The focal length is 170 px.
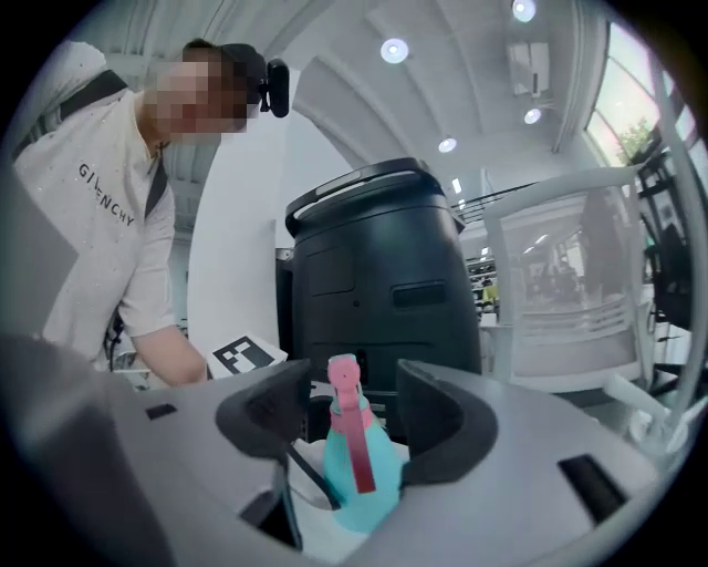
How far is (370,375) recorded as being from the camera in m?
0.364

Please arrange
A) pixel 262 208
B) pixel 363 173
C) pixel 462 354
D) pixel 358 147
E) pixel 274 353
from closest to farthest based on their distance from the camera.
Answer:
pixel 274 353 < pixel 462 354 < pixel 363 173 < pixel 262 208 < pixel 358 147

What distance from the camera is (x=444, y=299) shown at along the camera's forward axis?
334mm

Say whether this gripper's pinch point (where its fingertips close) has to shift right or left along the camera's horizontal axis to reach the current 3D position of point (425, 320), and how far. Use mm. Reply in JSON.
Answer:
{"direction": "right", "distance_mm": 161}

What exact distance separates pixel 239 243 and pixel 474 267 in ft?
18.141

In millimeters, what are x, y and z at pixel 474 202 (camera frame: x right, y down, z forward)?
(3830, -2515, 4349)

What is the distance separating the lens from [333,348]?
0.414m

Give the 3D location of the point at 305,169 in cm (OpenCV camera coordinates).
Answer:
(-65.8, -153.0, 200.7)

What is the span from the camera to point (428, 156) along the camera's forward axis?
4.426 m

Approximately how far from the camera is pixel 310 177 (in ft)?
6.739

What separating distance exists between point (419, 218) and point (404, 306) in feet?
0.689

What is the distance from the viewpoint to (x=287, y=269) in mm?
815

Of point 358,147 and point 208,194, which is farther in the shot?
point 358,147

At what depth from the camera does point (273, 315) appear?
1.505ft

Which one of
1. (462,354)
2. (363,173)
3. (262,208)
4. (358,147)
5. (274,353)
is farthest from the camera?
(358,147)

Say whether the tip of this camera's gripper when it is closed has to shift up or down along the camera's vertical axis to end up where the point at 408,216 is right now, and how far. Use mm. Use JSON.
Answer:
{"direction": "up", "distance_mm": 209}

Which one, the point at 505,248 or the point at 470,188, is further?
the point at 470,188

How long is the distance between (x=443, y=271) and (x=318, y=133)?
3312 mm

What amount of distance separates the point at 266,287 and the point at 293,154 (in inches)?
90.62

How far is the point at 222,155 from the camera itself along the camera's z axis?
1.197ft

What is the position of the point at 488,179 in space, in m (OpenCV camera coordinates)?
(4.369, -3.281, 4.043)

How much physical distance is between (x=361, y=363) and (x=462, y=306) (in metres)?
0.270

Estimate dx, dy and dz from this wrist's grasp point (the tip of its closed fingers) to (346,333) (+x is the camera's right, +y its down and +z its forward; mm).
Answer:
(-10, 77, 293)

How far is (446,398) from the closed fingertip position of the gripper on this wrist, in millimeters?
73

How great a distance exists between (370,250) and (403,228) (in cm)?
9.5

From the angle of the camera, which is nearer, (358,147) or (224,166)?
(224,166)

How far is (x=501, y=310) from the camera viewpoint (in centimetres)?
36.1
